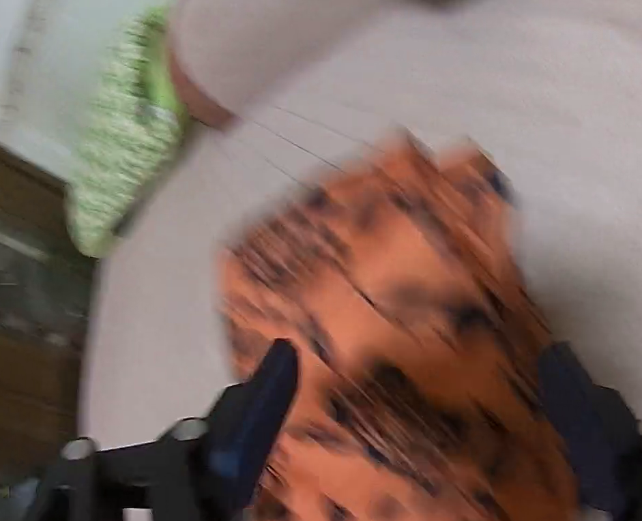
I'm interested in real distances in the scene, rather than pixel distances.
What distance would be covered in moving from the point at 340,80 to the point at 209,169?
28.2cm

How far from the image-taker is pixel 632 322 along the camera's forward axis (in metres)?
0.159

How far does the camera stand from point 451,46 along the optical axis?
1.103ft

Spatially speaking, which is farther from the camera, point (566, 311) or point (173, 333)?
point (173, 333)

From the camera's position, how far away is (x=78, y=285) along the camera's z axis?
3.940 feet

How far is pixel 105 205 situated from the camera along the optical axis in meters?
0.819

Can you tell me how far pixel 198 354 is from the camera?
48.3 cm

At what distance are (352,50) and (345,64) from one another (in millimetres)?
23

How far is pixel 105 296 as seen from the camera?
2.905 ft

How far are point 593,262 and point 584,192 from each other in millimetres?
44

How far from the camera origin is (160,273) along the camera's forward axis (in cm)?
65.0

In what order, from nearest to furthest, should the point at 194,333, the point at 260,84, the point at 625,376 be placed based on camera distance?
the point at 625,376, the point at 194,333, the point at 260,84

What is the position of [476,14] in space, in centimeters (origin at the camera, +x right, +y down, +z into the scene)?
(13.7, -23.0, 32.6)

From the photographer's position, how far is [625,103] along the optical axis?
0.193 m

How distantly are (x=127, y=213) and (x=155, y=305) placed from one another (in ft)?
1.091

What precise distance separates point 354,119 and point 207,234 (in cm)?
26.5

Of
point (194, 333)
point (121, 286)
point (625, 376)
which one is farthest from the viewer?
point (121, 286)

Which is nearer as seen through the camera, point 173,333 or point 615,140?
point 615,140

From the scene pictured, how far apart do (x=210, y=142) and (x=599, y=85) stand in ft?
2.086

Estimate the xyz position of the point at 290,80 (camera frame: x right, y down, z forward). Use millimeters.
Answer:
(-52, -259, 578)

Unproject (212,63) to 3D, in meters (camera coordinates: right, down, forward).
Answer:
(-0.185, -0.304, 0.608)

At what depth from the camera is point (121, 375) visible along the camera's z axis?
669 millimetres
